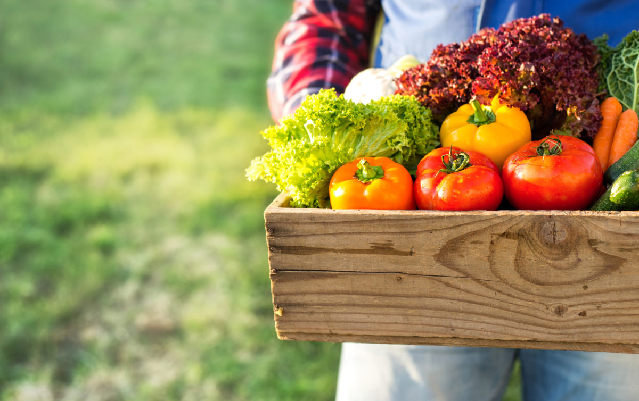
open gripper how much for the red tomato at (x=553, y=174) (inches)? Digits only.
3.5
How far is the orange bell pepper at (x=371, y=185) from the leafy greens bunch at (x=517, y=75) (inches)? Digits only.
7.6
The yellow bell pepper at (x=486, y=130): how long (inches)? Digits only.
3.5
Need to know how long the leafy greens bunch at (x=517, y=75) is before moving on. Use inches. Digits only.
7.6
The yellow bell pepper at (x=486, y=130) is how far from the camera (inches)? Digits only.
33.5
